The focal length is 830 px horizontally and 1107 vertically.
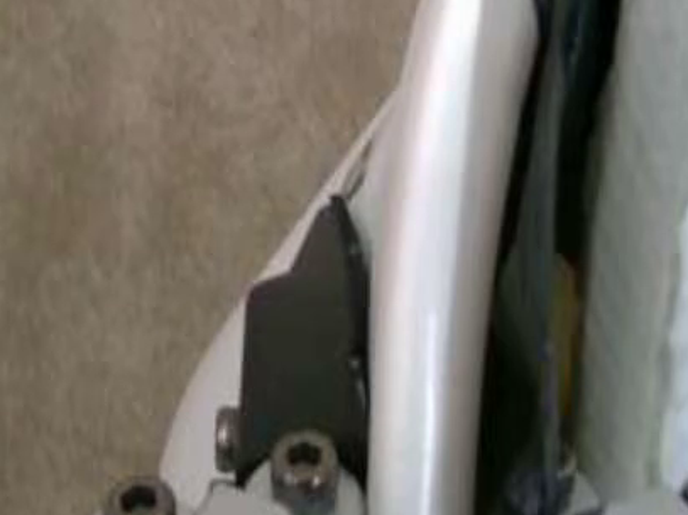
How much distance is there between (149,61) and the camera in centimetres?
64.3

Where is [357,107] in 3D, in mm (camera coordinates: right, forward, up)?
(11, 715, 97)

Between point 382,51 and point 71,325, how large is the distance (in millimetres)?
346

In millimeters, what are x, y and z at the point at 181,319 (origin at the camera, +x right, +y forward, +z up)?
(-115, 577, -33)

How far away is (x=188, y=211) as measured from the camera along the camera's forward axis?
2.002ft

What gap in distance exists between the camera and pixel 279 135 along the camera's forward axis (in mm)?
670

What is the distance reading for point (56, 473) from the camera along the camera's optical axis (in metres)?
0.50

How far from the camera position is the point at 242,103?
0.67 meters

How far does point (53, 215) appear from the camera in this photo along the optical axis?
564mm

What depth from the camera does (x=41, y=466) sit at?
1.647ft

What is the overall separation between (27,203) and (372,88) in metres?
0.31

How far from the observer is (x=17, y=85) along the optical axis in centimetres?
58.8

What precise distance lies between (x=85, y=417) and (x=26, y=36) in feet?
0.75

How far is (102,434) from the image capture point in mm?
525

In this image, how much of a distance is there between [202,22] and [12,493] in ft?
1.07

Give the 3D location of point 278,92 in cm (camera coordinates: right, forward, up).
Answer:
(-5.6, 68.7, 10.3)
